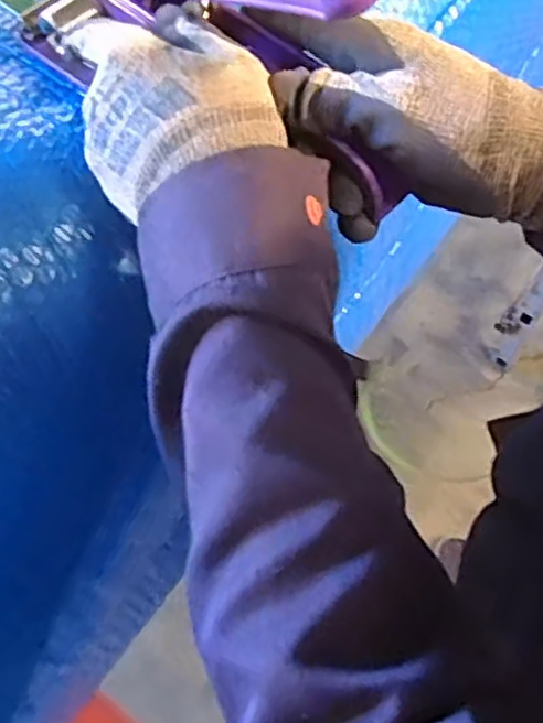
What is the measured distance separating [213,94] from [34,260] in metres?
0.13

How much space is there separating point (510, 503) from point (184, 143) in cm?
33.9

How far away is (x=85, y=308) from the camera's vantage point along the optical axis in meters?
0.38

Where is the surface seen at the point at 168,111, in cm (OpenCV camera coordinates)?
(-4.3, -10.4, 29.8)

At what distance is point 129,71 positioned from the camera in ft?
1.00

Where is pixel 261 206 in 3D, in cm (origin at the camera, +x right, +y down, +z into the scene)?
(-0.4, -6.1, 28.3)

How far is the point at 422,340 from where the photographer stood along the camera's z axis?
149.8 cm

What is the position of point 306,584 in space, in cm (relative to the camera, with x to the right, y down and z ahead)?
(1.1, 6.9, 26.7)

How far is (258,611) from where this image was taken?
272 millimetres

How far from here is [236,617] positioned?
0.907ft

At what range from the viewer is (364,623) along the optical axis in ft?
0.88

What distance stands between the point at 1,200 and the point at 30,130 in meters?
0.05

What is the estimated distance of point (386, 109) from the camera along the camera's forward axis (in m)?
0.30

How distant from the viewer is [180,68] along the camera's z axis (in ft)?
0.98

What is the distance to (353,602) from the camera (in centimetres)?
26.6
